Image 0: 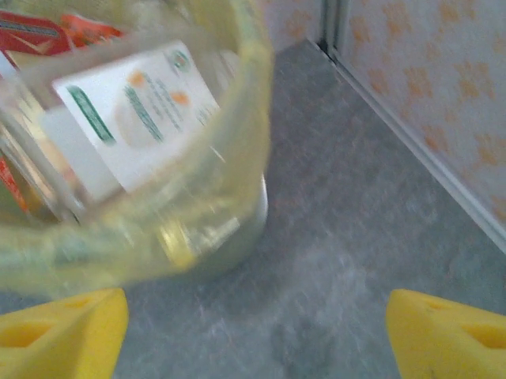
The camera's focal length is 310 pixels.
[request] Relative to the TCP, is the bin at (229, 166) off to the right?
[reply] No
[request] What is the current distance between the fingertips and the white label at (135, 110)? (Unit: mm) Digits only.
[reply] 124
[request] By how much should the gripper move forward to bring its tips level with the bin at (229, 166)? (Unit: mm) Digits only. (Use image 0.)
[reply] 81
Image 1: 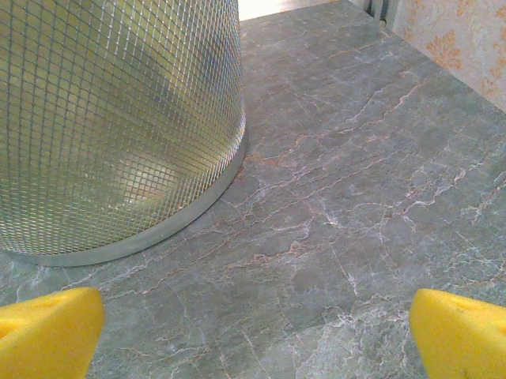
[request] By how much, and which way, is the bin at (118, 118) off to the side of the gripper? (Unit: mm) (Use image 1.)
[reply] left: 59
